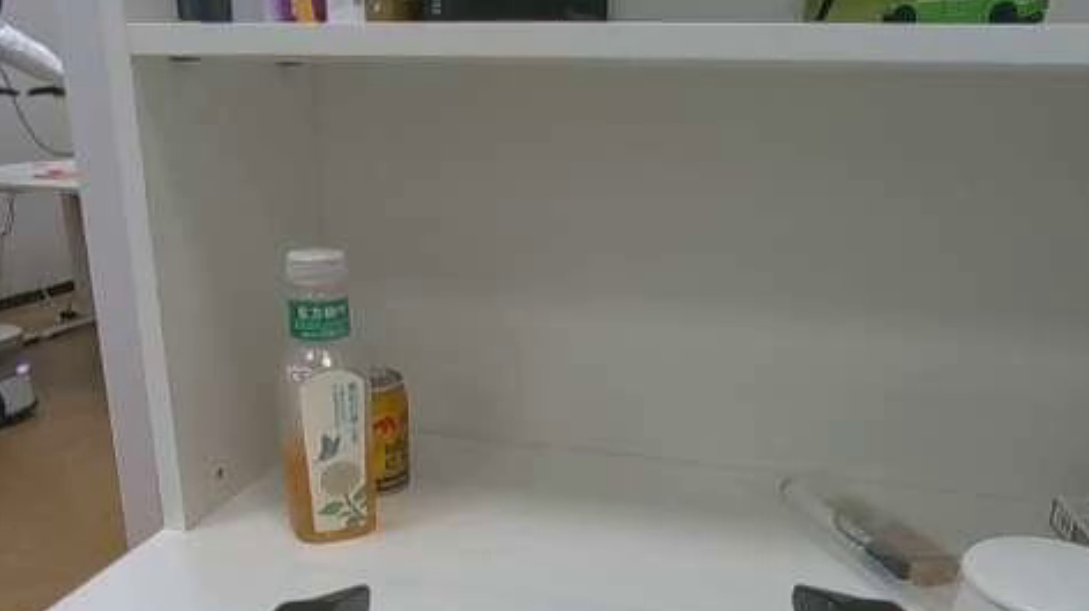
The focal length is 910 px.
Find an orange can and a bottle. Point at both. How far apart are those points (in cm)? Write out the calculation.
Orange can: pixel (397, 400), depth ≈ 70.4 cm
Bottle: pixel (326, 395), depth ≈ 60.8 cm
Offset in the image plane ≈ 3.3 cm
Depth offset = 70.4 − 60.8 = 9.6 cm
Straight-line distance = √(offset in the image plane² + depth offset²) = √(3.3² + 9.6²) = 10.2 cm
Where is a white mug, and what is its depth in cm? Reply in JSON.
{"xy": [1064, 596], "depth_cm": 40.9}
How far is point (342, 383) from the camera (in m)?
0.61
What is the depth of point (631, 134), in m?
0.72
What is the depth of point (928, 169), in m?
0.68
